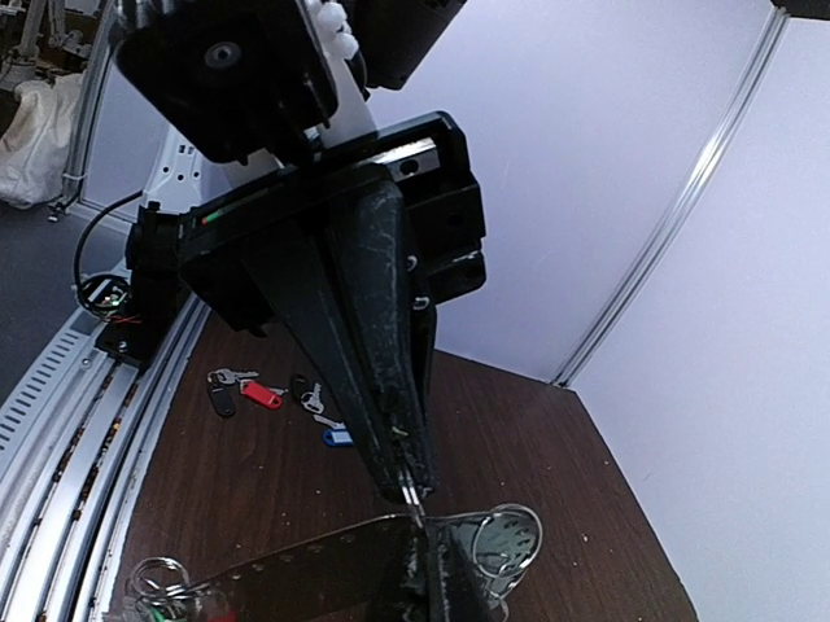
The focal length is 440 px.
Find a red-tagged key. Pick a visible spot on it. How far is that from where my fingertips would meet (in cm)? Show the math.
Where the fingertips would meet: pixel (427, 544), depth ≈ 9.2 cm
Red-tagged key: pixel (254, 391), depth ≈ 46.6 cm
Ahead = object depth - fingertip depth = 46.6 - 9.2 = 37.4 cm
Right of the fingertips ≈ -18.8 cm
Down from the fingertips ≈ 4.0 cm
Distance = √(ahead² + right² + down²) = √(37.4² + (-18.8)² + 4.0²) = 42.0 cm
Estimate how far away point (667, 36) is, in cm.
57.3
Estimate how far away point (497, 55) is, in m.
0.57
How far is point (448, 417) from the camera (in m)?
0.60
